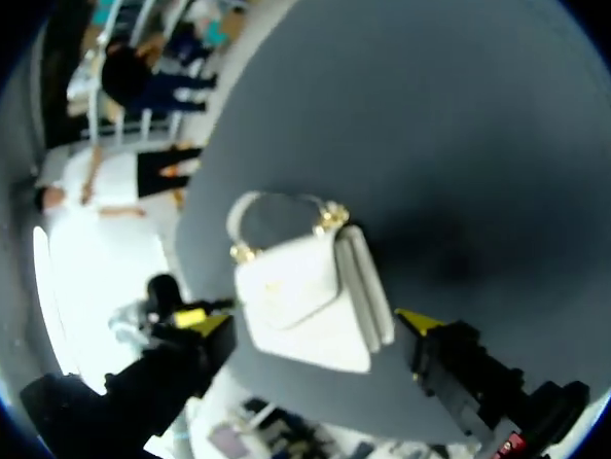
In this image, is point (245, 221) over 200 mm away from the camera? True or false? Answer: True
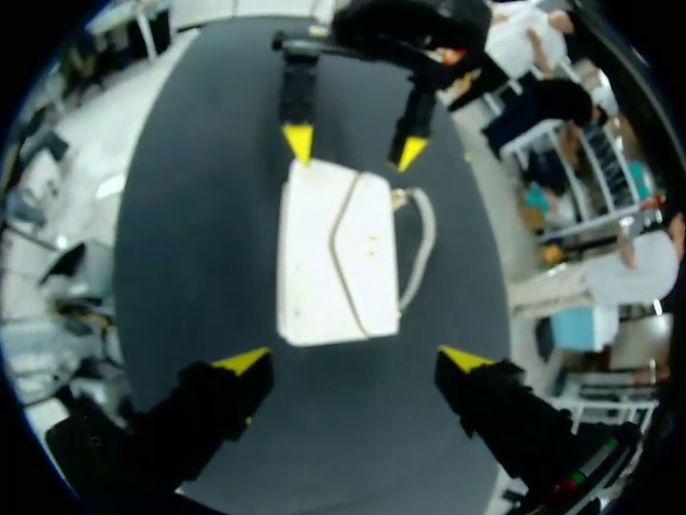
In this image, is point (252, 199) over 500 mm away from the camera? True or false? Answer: False
